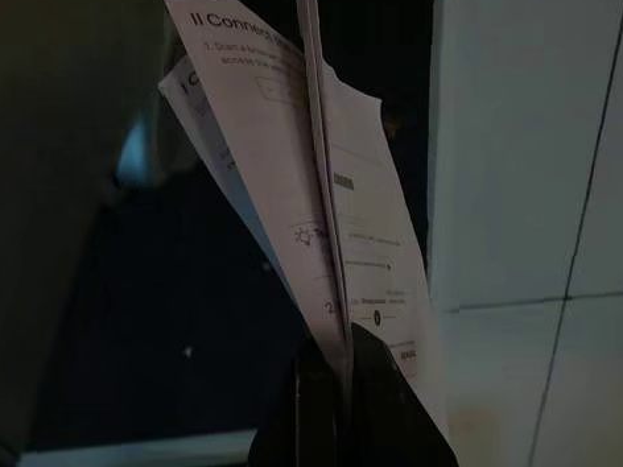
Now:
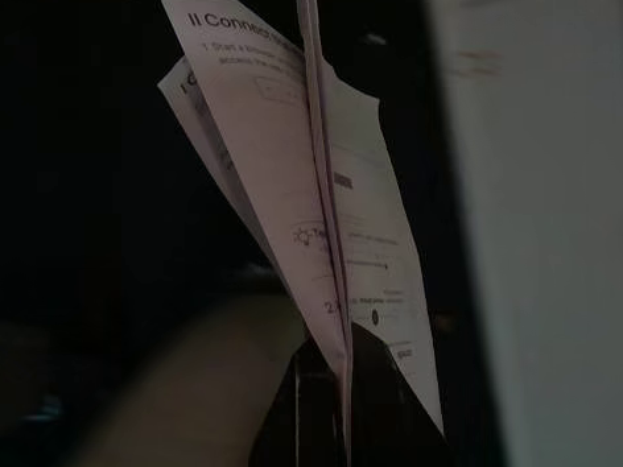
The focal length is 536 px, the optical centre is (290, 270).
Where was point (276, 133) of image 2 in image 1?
moved
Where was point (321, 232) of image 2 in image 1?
moved
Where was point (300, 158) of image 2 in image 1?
moved
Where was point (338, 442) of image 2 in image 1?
on the gripper
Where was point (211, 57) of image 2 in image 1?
moved
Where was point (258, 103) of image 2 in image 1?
moved
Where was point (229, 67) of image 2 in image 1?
moved
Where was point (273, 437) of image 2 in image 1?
on the gripper
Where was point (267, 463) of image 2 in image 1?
on the gripper
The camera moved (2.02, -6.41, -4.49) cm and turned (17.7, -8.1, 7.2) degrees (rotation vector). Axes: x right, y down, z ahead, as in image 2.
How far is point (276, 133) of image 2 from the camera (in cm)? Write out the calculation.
Match in image 1: it moved, so can't triangulate
Depth by eye ~ 11.3 cm
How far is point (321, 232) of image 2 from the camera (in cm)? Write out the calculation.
Match in image 1: it moved, so can't triangulate
Depth by eye ~ 10.5 cm
